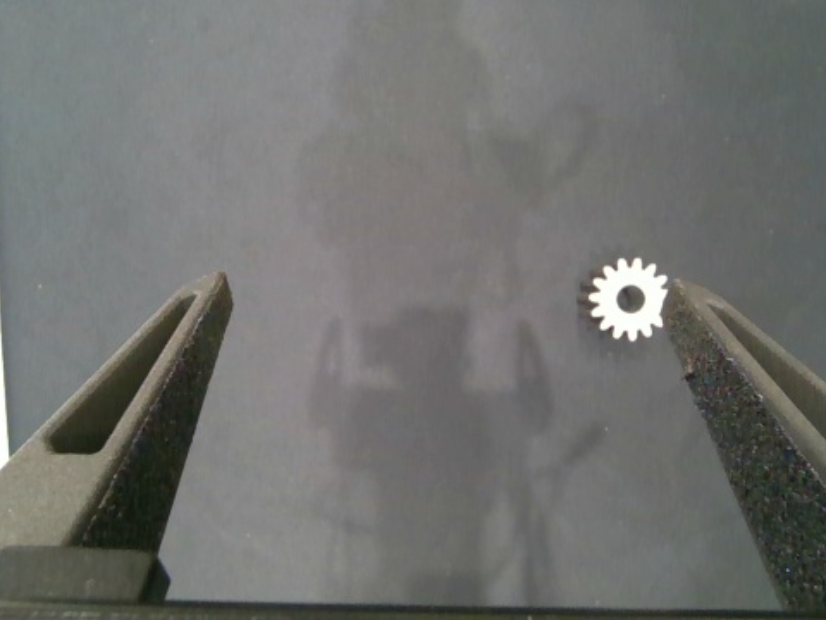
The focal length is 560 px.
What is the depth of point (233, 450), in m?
0.326
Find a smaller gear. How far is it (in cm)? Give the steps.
Pixel: (628, 298)
Endpoints: (621, 335), (633, 259)
Span in the image = √((633 - 621)² + (335 - 259)²) = 77 px
Real span ≈ 4.0 cm
Distance = focal length · real span / span in the image = 560 · 4.0 / 77 = 29.1 cm
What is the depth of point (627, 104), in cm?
31.3
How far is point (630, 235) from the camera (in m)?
0.313
